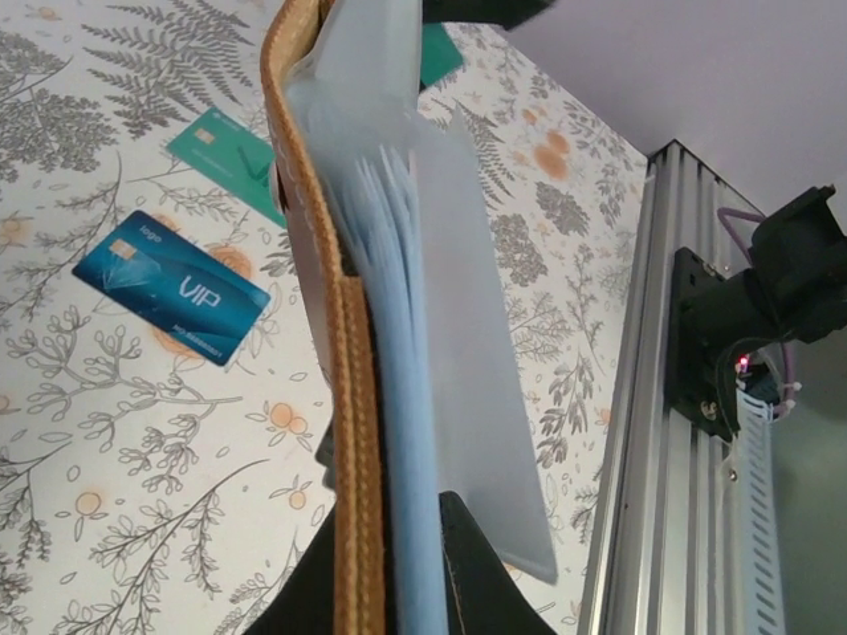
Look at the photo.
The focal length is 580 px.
Relative to my gripper, is the floral table cover at (73, 472) on the left or the right? -> left
What is the lateral distance, with direction, from the gripper tips to the teal card at (218, 147) (centimetres)? Positive means right. -> -11.2
How far do the arm's fingertips sit from the blue card at (147, 269) (centimetres)? -> 24.0
How far must you still advance to be level with the teal card at (218, 147) (centimetres)? -> 29.0
Teleop question: on the wrist feed, do I drive up or down to aim at the teal card at (218, 147)? -> up
What's the forward offset of the floral table cover at (73, 472) from the fingertips along the tool axis (centimetres)? -> 11.1
